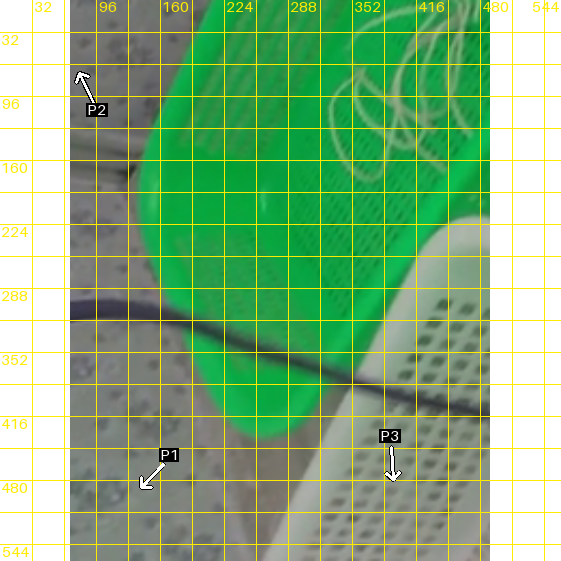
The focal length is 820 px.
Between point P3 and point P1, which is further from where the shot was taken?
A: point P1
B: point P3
A: point P1
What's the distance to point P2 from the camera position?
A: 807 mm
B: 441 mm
A: 807 mm
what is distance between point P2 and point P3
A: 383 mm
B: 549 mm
B: 549 mm
